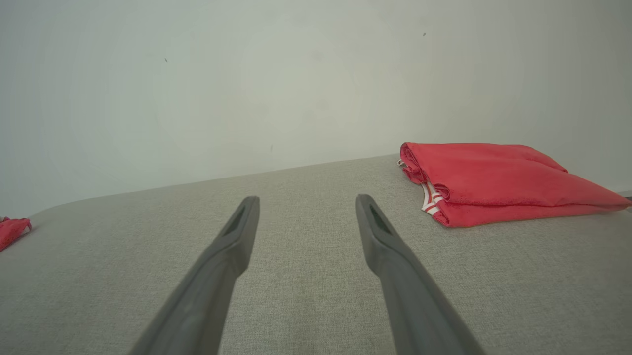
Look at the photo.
The spot at pixel (461,25) sits 48.4 cm from the camera.
Along the camera's viewing axis, the spot at pixel (359,337) is 17.5 cm out.
Of the spot at pixel (183,295) and the spot at pixel (363,112), the camera is farther from the spot at pixel (363,112).
The distance between the lens and the spot at pixel (362,179) is 37.1 cm.
Checking the spot at pixel (114,54) against the spot at pixel (408,161), the one with less depth is the spot at pixel (408,161).
